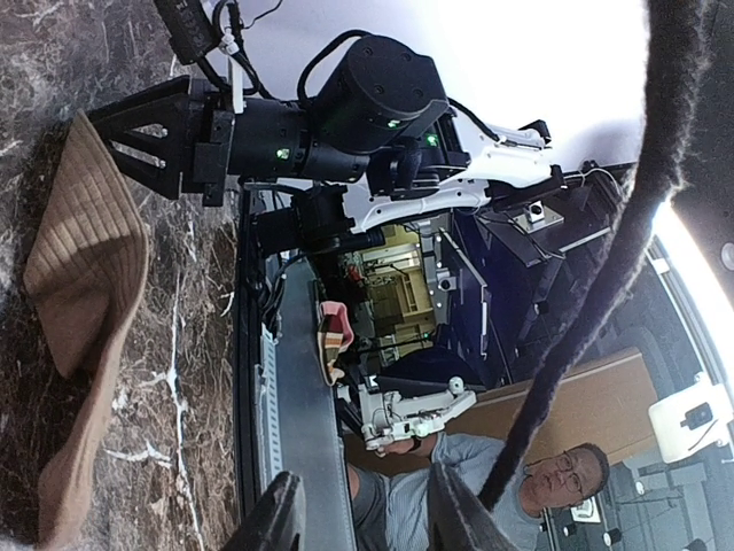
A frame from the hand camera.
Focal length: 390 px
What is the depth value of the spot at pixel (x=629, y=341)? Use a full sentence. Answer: The distance between the lens and the spot at pixel (x=629, y=341) is 267.9 centimeters.
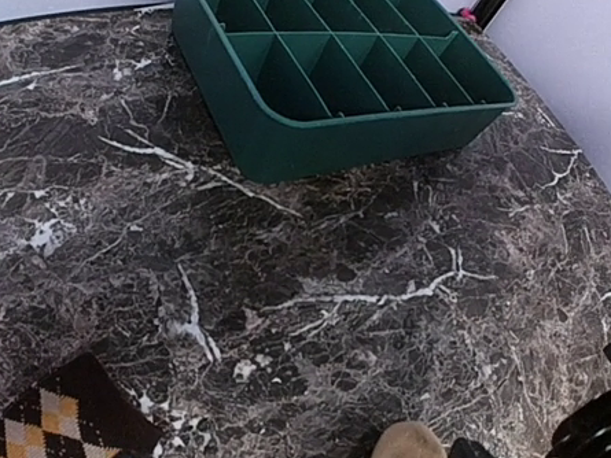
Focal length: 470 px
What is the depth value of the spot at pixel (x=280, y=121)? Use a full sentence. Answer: The distance between the lens and the spot at pixel (x=280, y=121) is 29.7 centimeters.
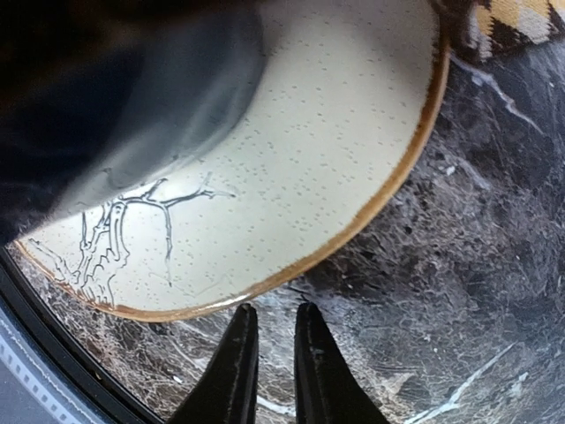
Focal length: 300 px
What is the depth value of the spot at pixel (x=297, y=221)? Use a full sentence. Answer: The distance between the lens and the spot at pixel (x=297, y=221) is 8.7 centimeters.
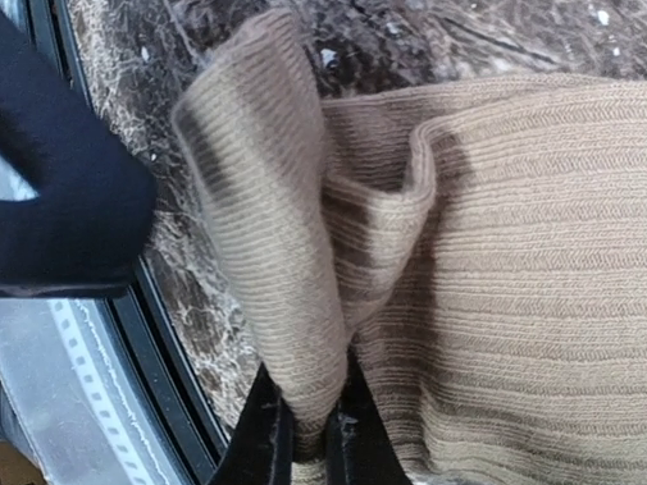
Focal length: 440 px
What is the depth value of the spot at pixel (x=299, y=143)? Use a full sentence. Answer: The distance between the lens and the spot at pixel (x=299, y=143) is 6.6 centimeters.
